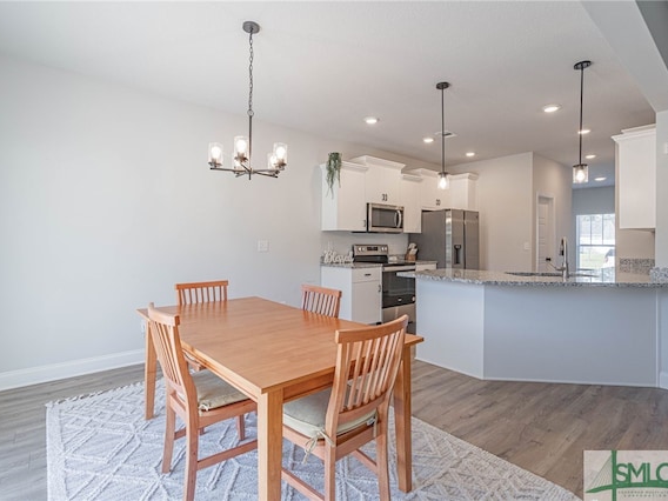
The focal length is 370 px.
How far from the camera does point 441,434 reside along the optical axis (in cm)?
223

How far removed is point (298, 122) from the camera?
4.29m

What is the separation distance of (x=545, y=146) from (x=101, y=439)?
19.6 ft

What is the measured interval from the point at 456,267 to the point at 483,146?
1.79 m

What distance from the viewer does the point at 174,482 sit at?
1.78m

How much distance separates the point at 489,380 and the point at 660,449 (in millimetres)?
1165

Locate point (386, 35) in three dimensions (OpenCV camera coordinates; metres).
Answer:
(0.35, -1.45, 2.49)

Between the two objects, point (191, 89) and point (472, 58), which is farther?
point (191, 89)

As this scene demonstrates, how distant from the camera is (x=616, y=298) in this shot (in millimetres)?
2955

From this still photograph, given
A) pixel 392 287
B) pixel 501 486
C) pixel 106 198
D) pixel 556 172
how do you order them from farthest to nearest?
1. pixel 556 172
2. pixel 392 287
3. pixel 106 198
4. pixel 501 486

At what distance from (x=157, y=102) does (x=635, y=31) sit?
3.61m

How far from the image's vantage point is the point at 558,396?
110 inches

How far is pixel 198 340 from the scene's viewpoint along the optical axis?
175 centimetres

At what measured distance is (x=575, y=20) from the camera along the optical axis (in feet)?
7.61

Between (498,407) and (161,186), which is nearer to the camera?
(498,407)

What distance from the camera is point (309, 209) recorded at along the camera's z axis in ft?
15.5

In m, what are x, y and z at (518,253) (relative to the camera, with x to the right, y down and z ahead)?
(2.85, 0.04, 5.76)

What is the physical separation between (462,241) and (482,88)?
271 cm

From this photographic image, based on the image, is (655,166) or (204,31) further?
(655,166)

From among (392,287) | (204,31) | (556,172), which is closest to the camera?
(204,31)

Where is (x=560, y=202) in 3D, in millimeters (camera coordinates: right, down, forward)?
(3924, -828, 6456)

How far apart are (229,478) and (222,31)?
2.68 m

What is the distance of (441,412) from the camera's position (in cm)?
254
